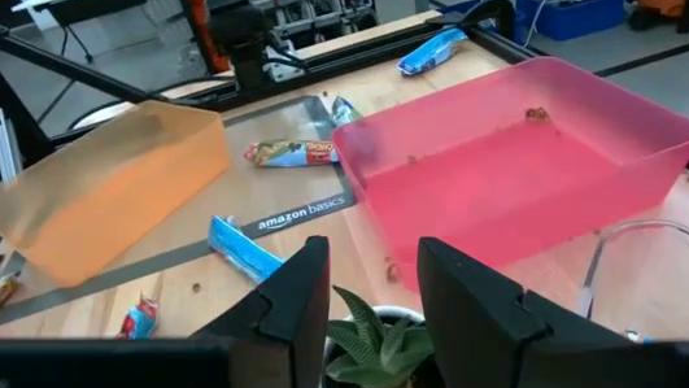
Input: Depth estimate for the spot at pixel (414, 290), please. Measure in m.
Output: approximately 0.333 m
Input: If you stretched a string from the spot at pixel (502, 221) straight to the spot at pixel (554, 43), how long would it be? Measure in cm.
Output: approximately 268.2 cm
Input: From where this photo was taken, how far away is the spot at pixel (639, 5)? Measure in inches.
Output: approximately 96.0 in
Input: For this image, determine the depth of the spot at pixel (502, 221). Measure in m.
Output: approximately 0.298 m
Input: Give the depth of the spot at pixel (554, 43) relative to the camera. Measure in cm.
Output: approximately 253.1 cm
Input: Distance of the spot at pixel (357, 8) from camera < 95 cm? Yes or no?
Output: no
